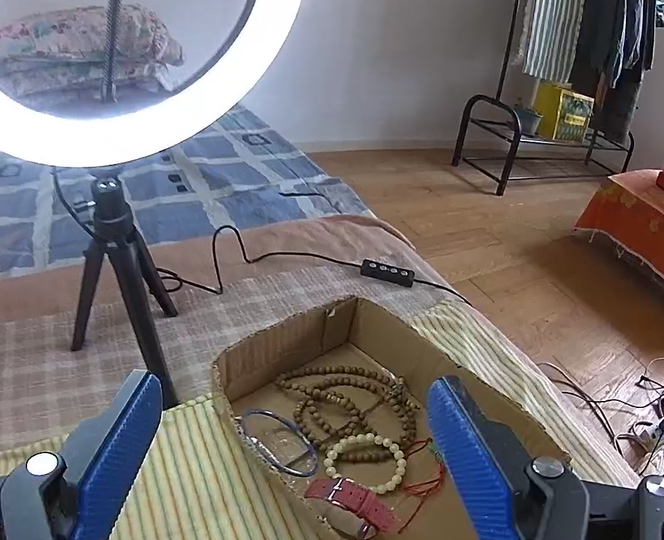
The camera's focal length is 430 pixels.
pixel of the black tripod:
(x=133, y=293)
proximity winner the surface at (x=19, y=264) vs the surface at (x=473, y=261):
the surface at (x=19, y=264)
